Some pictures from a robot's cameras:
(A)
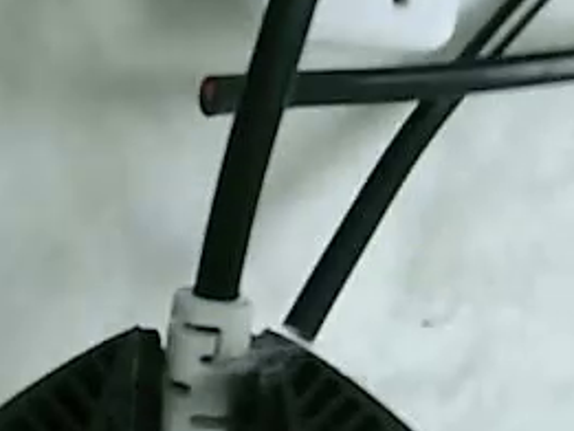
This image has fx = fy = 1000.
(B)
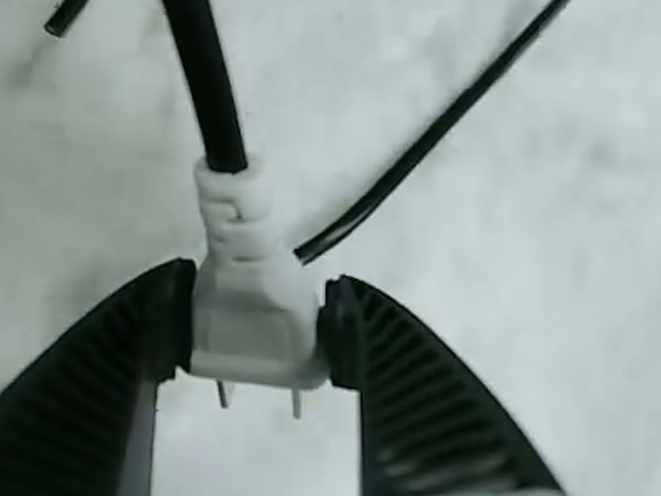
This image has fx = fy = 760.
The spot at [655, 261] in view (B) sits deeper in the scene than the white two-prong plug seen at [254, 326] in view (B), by 8cm.
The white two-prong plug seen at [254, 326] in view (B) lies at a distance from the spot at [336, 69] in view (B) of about 10cm.
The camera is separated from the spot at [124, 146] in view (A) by 16cm.
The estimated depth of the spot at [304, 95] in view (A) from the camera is 15cm.
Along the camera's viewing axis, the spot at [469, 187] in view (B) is 21cm out.
